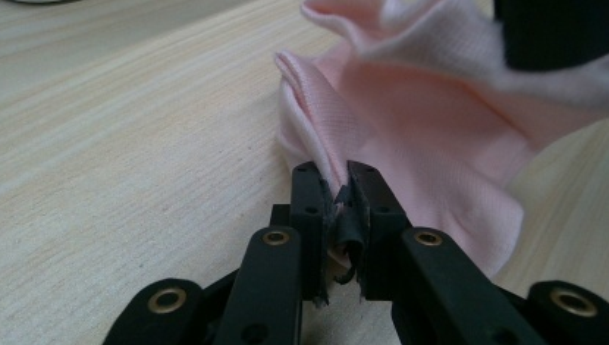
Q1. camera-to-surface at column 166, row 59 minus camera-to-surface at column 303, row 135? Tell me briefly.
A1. Something like 5.1 cm.

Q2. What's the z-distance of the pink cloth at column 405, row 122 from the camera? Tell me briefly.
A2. 10.6 cm, roughly.

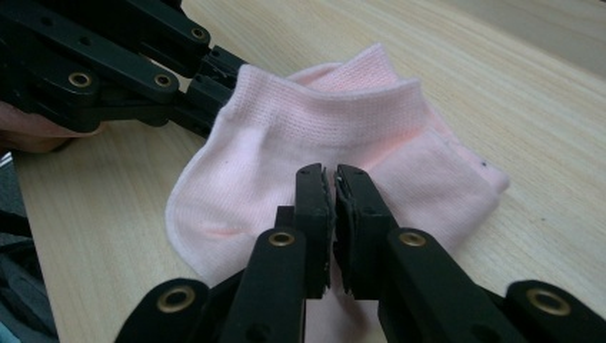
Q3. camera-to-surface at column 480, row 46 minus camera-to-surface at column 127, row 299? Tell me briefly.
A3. Something like 2.6 cm.

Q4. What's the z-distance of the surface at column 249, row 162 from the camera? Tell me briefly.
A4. 9.5 cm, roughly.

